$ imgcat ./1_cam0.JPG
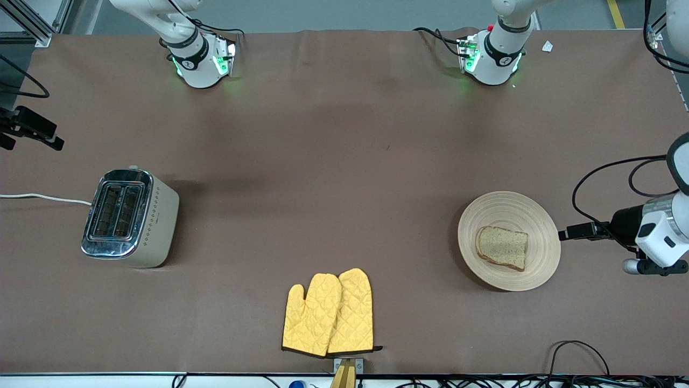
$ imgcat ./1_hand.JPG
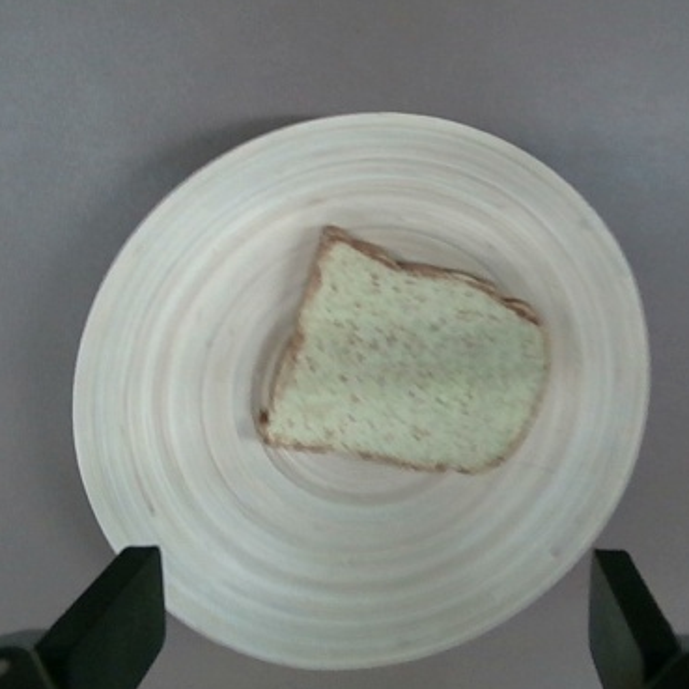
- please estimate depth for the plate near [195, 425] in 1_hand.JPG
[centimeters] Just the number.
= 37.0
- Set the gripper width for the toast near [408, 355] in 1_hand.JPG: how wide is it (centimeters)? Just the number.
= 14.1
